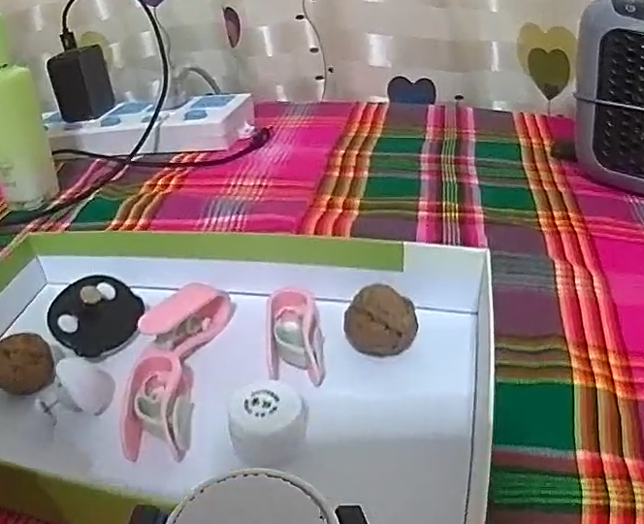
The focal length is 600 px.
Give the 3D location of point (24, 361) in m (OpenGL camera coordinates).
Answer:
(-0.129, -0.040, -0.234)

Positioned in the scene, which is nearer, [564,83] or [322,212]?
[322,212]

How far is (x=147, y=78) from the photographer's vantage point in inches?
24.96

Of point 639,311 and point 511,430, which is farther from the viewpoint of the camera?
point 639,311

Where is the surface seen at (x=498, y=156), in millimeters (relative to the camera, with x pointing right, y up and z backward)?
(132, 82, -433)

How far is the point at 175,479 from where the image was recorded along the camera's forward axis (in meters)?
0.202

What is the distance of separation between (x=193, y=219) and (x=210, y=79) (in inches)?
9.67

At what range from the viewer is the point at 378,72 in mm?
552

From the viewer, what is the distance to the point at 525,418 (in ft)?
0.719

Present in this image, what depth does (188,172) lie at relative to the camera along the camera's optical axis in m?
0.439

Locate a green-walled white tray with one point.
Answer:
[474, 403]

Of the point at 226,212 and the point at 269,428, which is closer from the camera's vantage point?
the point at 269,428

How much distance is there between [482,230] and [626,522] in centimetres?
19.6

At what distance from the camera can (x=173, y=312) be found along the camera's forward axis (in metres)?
0.248

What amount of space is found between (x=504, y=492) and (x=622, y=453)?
0.177ft

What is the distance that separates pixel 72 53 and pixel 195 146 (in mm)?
150

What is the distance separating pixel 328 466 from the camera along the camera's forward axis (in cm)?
20.4

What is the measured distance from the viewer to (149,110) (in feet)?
1.673
